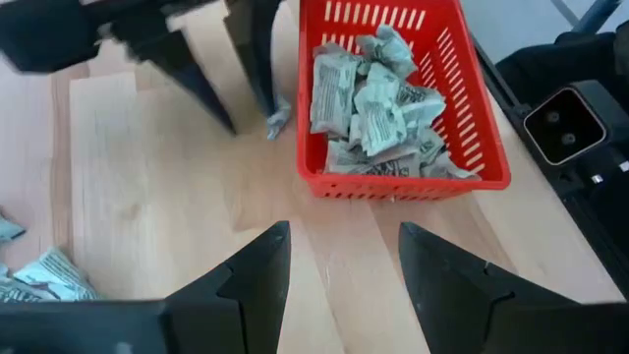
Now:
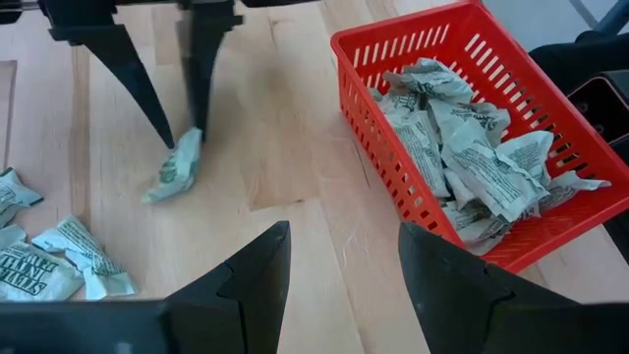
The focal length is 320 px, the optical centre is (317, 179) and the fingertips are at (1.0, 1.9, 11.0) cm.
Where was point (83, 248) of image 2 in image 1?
[65, 280]
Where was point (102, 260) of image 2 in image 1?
[85, 292]
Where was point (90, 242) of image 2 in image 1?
[73, 274]
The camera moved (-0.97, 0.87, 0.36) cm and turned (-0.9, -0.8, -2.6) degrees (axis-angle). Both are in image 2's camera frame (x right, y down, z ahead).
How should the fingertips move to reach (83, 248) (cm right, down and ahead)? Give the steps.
In image 1: (65, 280)
Lens distortion: small
Corrected for the turn = (65, 280) rotated by (0.9, 0.8, 2.6) degrees = (69, 262)
Disparity in x = 69 - 83 = -14 px
Pixels from centre = 69 - 317 = -248 px
Depth = (focal length × move right - pixels from centre × move ahead) / disparity = (320 × (-0.97) - (-248) × 0.36) / (-14) = (-310.4 - (-89.28)) / (-14) = -221.12 / (-14) = 15.8 cm
Right of the camera ≈ -11.8 cm
Down from the camera ≈ 3.4 cm
Offset = (right, down, depth) - fingertips = (-11.8, 3.4, 15.8) - (1.0, 1.9, 11.0) = (-12.8, 1.5, 4.8) cm
Between the fingers? no
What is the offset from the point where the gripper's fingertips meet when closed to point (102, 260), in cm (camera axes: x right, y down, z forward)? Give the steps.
In image 1: (85, 292)
Lens distortion: small
Corrected for the turn = (85, 292) rotated by (0.9, 0.8, 2.6) degrees = (88, 275)
Disparity in y = 275 - 260 = 15 px
Pixels from centre = 275 - 179 = 96 px
Depth = (focal length × move down - pixels from centre × move ahead) / disparity = (320 × 0.87 - 96 × 0.36) / 15 = (278.4 - 34.56) / 15 = 243.84 / 15 = 16.3 cm
Right of the camera ≈ -11.1 cm
Down from the camera ≈ 4.2 cm
Offset = (right, down, depth) - fingertips = (-11.1, 4.2, 16.3) - (1.0, 1.9, 11.0) = (-12.1, 2.3, 5.3) cm
Between the fingers? no
